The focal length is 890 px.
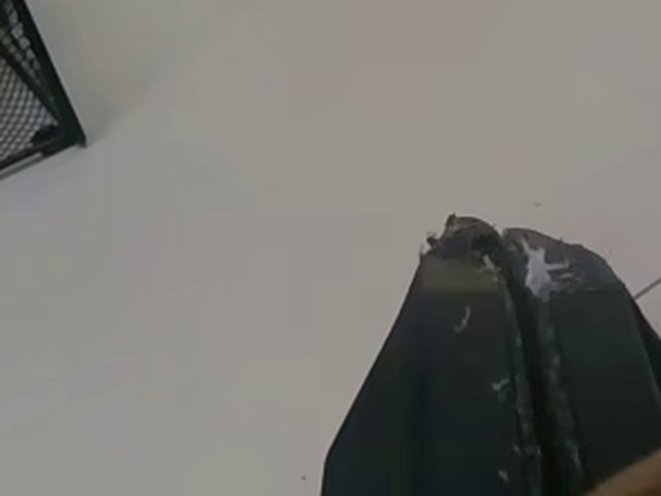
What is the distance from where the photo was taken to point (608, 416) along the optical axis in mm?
65

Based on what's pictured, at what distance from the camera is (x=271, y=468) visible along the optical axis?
0.858 ft

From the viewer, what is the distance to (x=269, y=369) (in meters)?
0.285

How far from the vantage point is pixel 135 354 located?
0.298 m

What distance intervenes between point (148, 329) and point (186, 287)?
0.066 ft

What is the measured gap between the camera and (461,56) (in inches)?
15.07

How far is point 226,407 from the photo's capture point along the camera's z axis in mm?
278

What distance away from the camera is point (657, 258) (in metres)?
0.285

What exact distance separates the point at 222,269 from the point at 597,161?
14.3cm

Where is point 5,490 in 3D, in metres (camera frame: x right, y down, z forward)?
(-0.093, 0.070, 0.271)

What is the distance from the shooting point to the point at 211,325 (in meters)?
0.301

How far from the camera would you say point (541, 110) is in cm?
34.8

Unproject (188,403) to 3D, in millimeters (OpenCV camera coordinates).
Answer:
(-43, 47, 281)

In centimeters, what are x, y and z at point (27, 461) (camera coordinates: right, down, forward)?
(-8.9, 6.3, 27.7)
